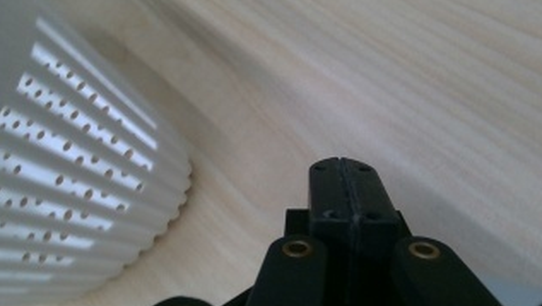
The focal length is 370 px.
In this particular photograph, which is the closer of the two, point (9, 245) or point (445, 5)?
point (9, 245)

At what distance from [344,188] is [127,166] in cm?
6.6

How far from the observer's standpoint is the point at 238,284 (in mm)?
136

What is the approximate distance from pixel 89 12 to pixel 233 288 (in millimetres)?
182

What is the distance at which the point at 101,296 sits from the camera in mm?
150

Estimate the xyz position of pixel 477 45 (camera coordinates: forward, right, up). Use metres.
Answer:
(0.144, 0.084, 0.044)

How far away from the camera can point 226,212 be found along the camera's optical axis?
148 mm

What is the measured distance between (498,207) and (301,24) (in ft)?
0.376

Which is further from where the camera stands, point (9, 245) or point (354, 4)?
point (354, 4)

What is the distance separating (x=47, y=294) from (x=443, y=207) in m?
0.139

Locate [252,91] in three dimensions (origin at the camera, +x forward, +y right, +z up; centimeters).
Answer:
(16.8, -0.8, 2.7)

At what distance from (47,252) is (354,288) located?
3.46 inches

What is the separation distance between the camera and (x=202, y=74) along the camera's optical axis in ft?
0.591

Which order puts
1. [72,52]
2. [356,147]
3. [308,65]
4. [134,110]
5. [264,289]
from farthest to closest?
[308,65] → [356,147] → [134,110] → [72,52] → [264,289]

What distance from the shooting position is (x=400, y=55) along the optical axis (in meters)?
0.153

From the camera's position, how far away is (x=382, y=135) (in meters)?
0.141

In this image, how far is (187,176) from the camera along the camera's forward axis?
0.490 feet

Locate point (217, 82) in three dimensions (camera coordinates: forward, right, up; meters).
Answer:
(0.175, -0.024, 0.032)

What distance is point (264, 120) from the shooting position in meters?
0.160

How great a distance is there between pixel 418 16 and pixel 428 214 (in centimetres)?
8.8

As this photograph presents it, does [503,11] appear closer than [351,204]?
No

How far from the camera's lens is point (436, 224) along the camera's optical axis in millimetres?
123

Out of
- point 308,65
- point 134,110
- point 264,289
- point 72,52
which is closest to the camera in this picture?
point 264,289
